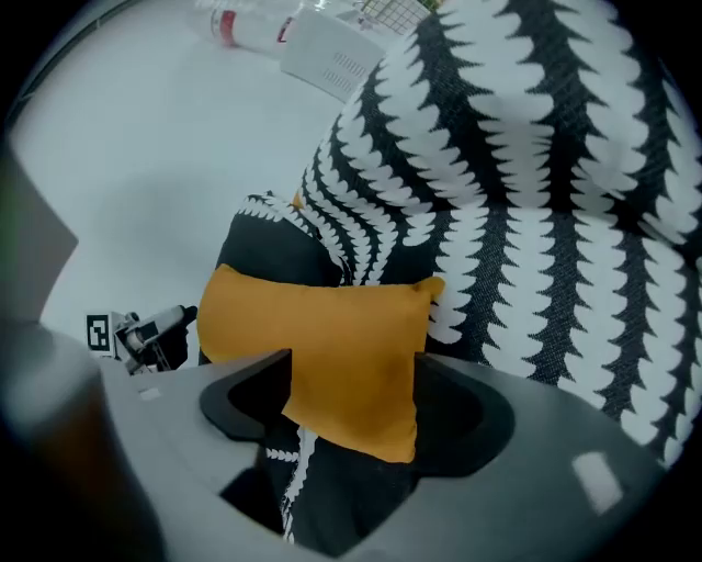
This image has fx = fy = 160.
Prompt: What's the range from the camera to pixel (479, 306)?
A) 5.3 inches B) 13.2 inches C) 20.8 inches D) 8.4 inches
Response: A

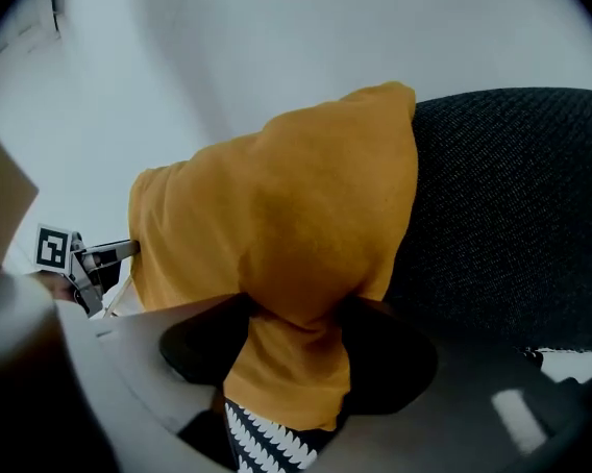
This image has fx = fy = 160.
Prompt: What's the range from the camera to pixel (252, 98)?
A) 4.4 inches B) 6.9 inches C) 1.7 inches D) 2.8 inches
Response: B

